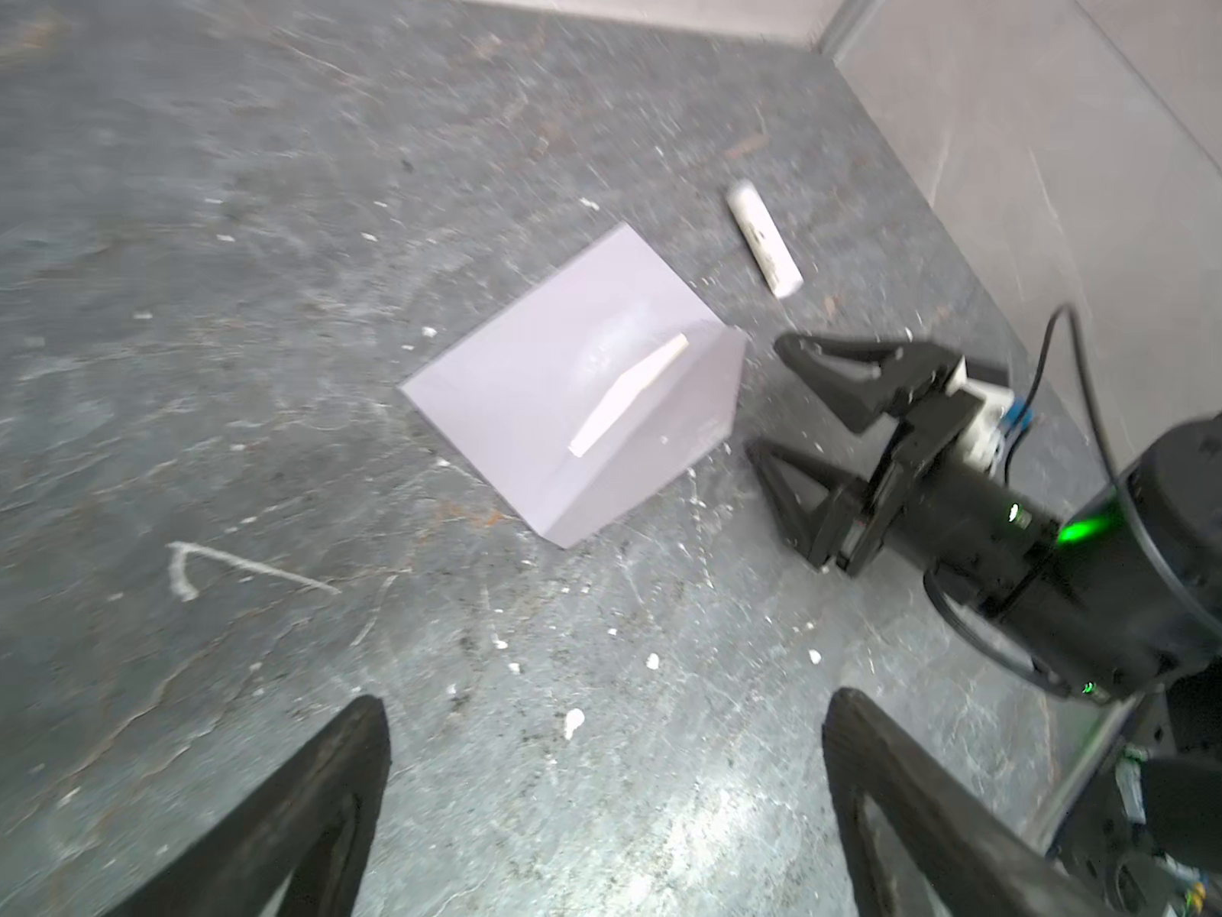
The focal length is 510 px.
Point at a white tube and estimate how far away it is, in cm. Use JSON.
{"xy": [762, 238], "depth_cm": 43.4}
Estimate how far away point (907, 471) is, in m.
0.24
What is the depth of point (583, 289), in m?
0.36
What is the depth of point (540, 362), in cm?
32.6
